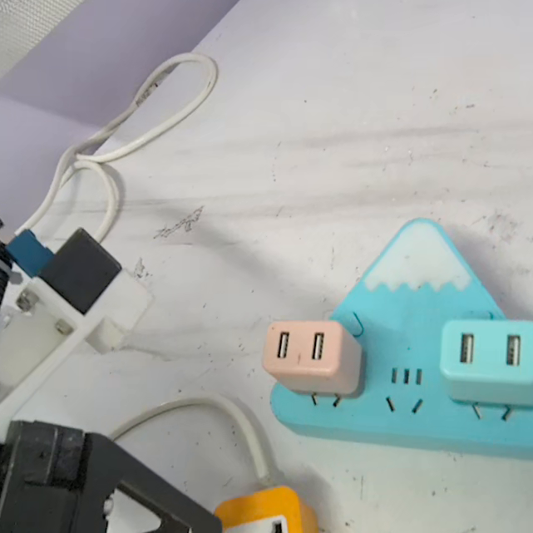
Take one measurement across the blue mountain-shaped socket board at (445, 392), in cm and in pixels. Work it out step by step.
True size ≈ 12.0 cm
Endpoints: (338, 307), (529, 458)
Size in pixels = √((529 - 338)² + (458 - 307)²) = 243 px
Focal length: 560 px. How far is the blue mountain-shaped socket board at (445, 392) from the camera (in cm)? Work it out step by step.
Depth = focal length · true size / size in pixels = 560 · 12.0 / 243 = 27.7 cm
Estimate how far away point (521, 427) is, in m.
0.260
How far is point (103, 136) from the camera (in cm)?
60.3
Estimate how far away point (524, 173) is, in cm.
36.9
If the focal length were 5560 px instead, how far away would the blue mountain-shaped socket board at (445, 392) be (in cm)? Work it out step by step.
Depth = focal length · true size / size in pixels = 5560 · 12.0 / 243 = 274.6 cm
